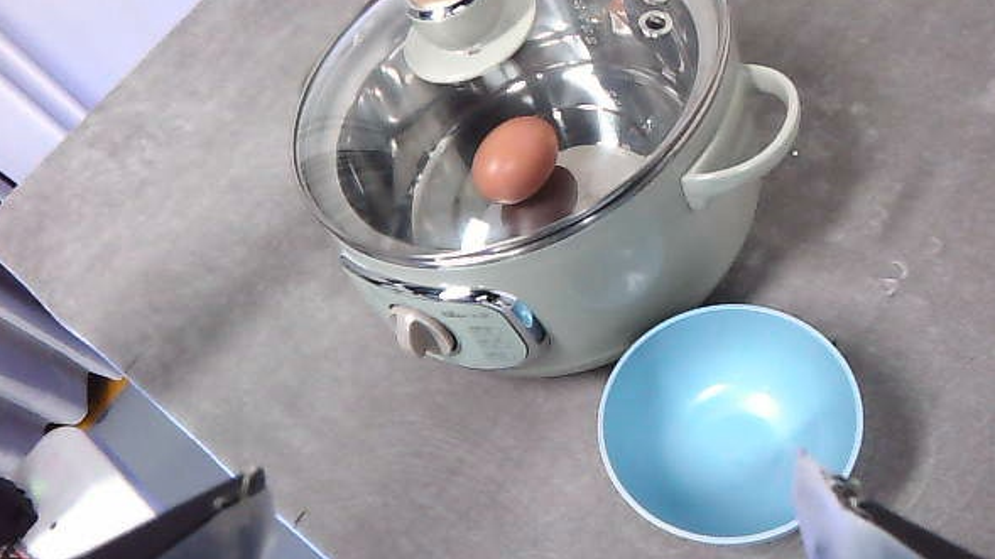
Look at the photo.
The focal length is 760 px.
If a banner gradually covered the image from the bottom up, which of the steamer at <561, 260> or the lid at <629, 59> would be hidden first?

The steamer.

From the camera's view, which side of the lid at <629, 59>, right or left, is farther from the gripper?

Right.

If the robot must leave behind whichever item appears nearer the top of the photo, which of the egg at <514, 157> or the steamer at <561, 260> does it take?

The steamer.

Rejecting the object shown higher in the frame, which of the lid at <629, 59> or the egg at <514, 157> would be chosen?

The egg.

